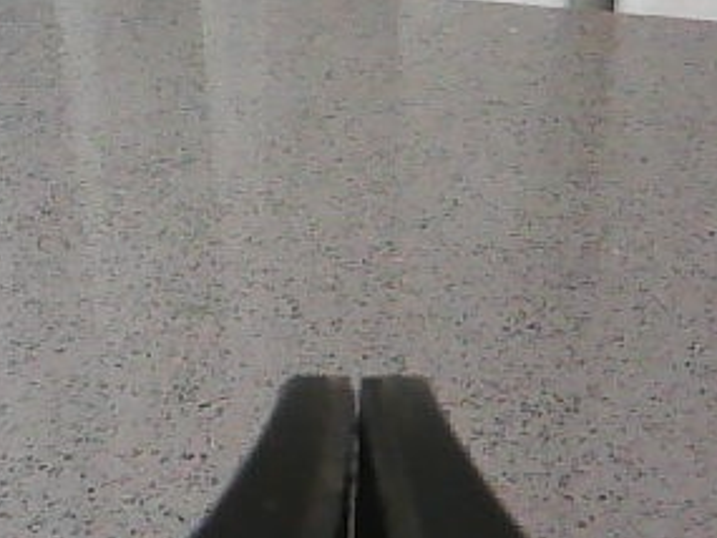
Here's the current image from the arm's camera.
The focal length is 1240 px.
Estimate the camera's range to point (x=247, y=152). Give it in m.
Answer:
0.604 m
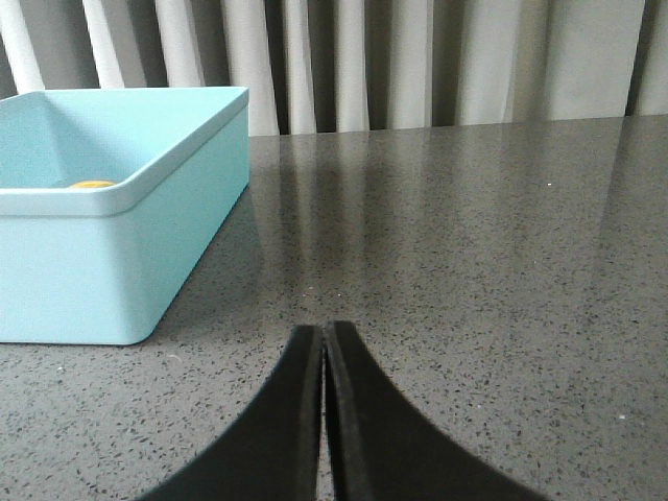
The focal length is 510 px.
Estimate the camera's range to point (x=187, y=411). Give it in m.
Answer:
0.262 m
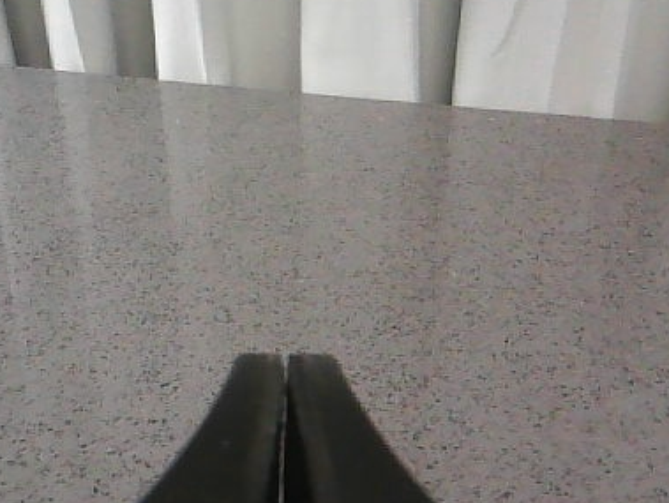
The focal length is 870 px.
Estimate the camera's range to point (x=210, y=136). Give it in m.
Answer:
0.686 m
